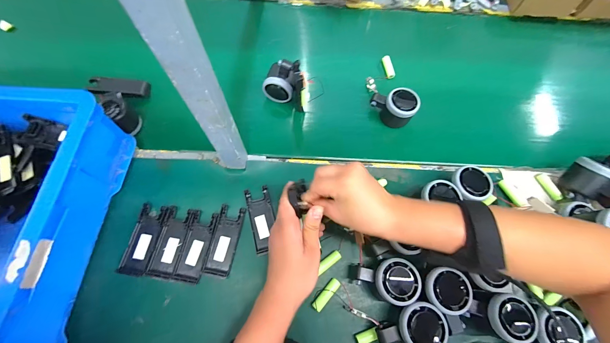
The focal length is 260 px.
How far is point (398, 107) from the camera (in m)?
0.464
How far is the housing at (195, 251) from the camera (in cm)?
38.7
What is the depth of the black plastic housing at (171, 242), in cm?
38.8
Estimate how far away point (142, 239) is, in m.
0.386
